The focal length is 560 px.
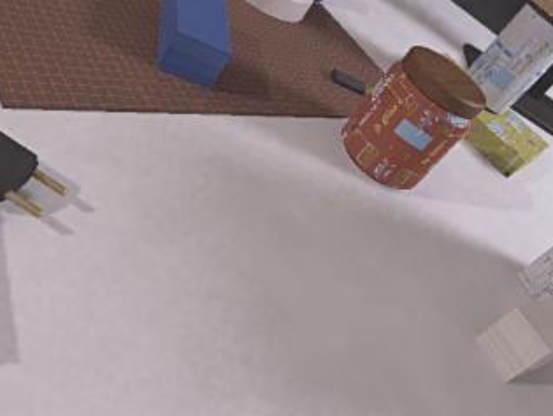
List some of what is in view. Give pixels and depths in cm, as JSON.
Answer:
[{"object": "plug", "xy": [0, 171], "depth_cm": 24.8}]

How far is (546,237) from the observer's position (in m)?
0.566

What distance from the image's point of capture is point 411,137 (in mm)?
424

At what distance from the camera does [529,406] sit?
0.371 metres

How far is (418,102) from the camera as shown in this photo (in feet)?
1.344

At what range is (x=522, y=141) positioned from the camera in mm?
646

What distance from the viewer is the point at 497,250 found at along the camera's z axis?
1.614ft

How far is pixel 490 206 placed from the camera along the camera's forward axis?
1.792 feet
